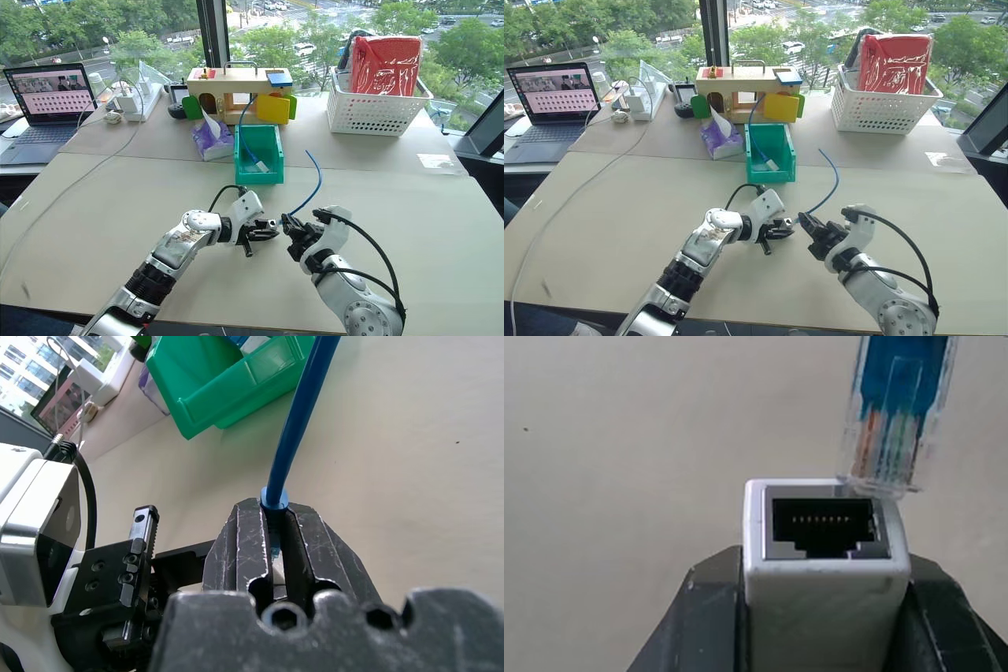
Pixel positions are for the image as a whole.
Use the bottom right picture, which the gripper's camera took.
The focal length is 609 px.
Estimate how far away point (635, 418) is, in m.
0.141
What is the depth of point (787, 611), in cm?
7.8
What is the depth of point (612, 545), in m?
0.120
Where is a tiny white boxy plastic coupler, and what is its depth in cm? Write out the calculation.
Location: (822, 594)
Edges: (746, 597), (904, 597)
Size in pixels = 904 − 746 = 158 px
Actual size ≈ 2.0 cm
Distance = focal length × actual size / size in pixels = 609 × 2.0 / 158 = 7.7 cm
